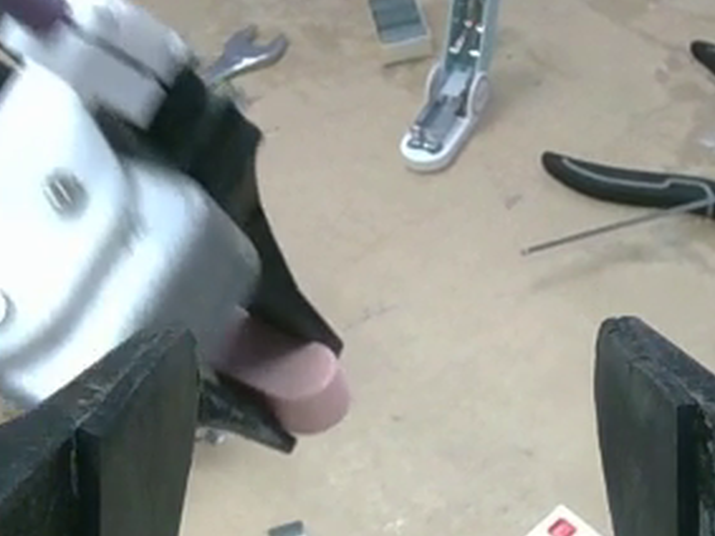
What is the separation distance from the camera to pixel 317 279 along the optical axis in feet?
1.72

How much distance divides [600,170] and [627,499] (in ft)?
1.37

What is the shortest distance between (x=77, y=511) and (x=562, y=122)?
0.51 metres

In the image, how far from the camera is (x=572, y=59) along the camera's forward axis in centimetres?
61.1

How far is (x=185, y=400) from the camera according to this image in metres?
0.14

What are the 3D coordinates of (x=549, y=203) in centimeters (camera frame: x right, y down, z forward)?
(9.4, -3.2, 53.4)

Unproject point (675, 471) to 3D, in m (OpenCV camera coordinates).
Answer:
(0.030, 0.019, 0.104)

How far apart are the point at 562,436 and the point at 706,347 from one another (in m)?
0.08

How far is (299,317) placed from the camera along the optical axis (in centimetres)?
30.4

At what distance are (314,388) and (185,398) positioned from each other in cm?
16.3

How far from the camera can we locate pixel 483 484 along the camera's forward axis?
43.4cm

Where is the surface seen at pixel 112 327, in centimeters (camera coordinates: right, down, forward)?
(-3.6, 0.8, 16.2)

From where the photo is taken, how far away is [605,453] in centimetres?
14.3

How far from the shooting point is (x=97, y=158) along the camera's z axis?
0.550 feet

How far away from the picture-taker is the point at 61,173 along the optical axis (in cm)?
16.9

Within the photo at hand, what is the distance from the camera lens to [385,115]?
59.8 centimetres

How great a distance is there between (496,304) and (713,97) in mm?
181

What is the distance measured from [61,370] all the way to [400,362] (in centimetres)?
32.6
